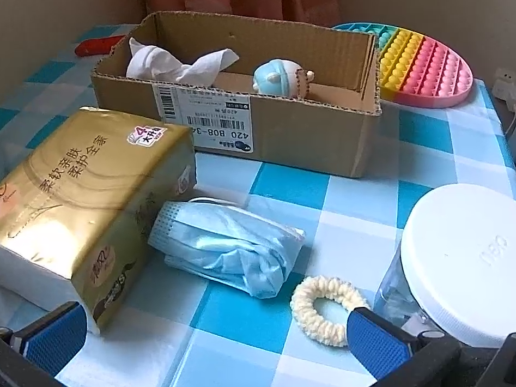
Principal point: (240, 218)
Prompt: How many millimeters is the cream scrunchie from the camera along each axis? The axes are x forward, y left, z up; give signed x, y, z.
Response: (226, -63, -55)

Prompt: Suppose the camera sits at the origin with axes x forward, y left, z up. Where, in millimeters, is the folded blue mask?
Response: (224, -4, -20)

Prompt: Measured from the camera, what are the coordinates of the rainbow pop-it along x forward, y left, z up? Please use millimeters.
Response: (414, -241, 178)

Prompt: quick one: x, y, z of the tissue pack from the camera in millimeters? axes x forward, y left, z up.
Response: (206, 74, 1)

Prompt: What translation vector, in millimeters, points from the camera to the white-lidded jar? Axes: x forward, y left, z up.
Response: (166, -127, -17)

